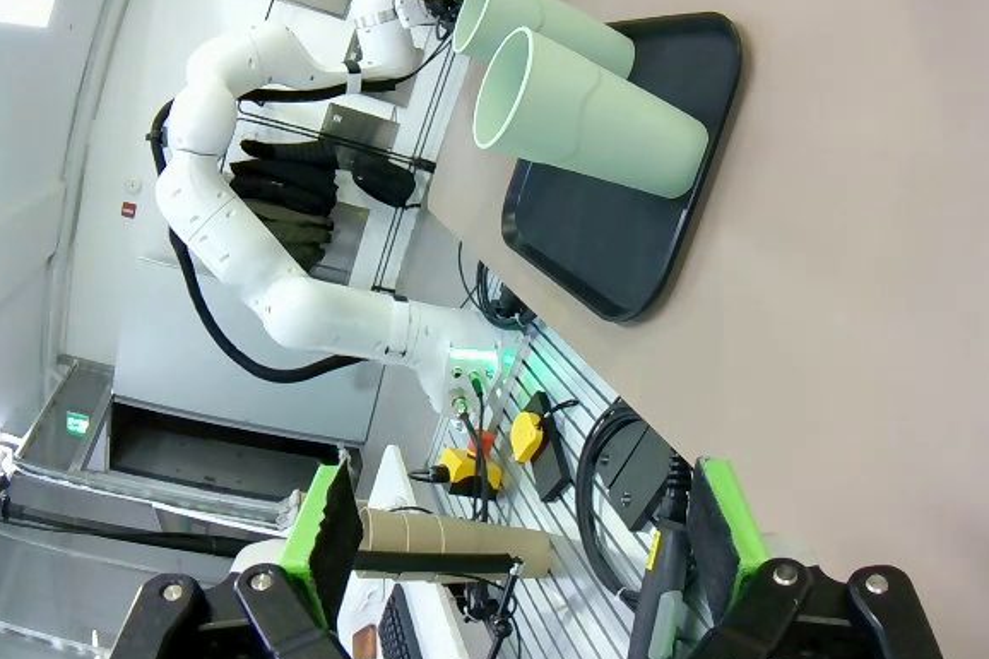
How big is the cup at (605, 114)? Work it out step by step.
Physical span ≈ 17.1 cm
Edges: (483, 82), (708, 142)
Apparent span = √((708 - 483)² + (142 - 82)²) = 233 px
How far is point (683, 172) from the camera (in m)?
0.434
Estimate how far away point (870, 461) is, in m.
0.272
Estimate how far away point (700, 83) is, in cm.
45.9
